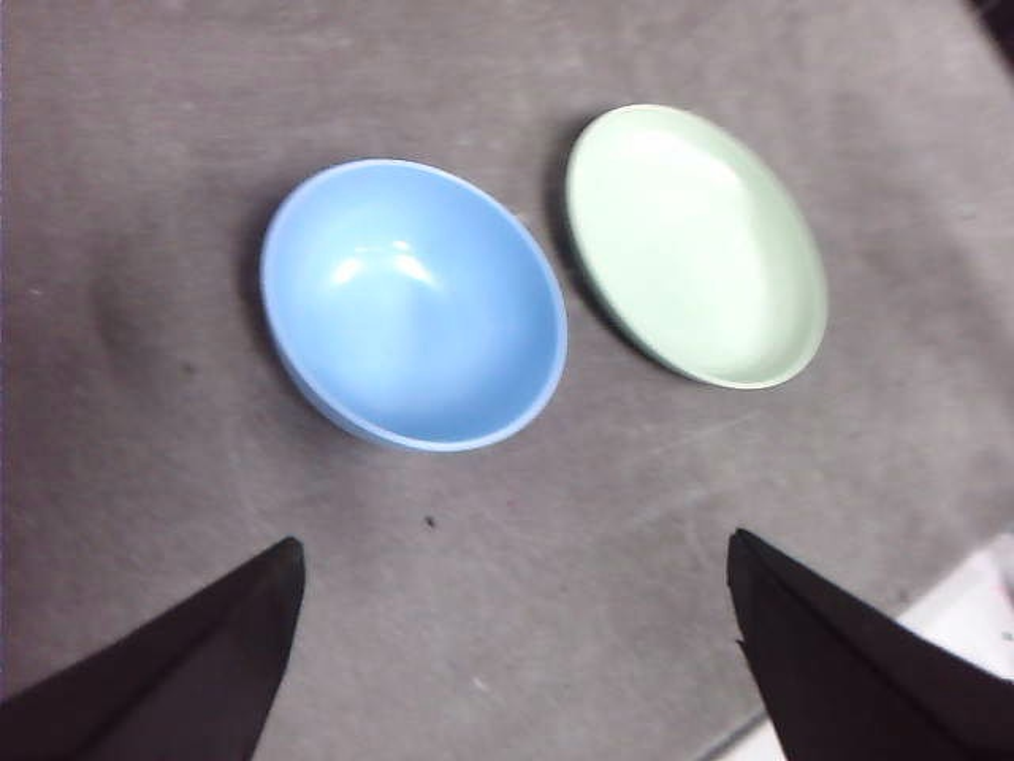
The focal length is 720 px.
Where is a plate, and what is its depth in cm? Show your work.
Location: (696, 240)
Edges: (604, 114), (781, 381)
Apparent span = sqrt((781 - 604)^2 + (381 - 114)^2) = 320 px
Actual span ≈ 20.1 cm
Depth = focal length * actual span / apparent span = 720 * 20.1 / 320 = 45.2 cm
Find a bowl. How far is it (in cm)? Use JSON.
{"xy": [414, 300], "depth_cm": 36.2}
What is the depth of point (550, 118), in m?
0.468
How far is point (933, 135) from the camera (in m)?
0.721
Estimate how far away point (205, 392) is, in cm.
30.7
